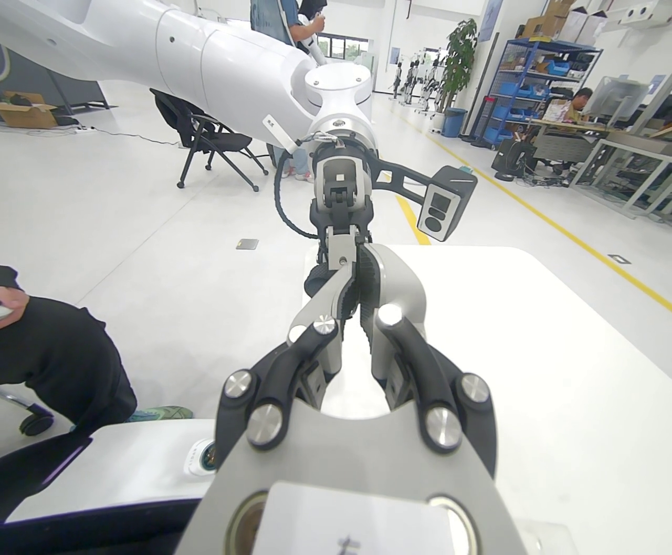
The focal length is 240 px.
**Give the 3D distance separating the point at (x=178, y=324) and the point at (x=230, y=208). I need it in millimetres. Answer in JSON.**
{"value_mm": 1124}

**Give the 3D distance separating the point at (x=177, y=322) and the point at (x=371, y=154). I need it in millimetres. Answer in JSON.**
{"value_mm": 1289}

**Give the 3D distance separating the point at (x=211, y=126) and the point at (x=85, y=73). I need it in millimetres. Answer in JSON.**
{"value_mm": 2240}

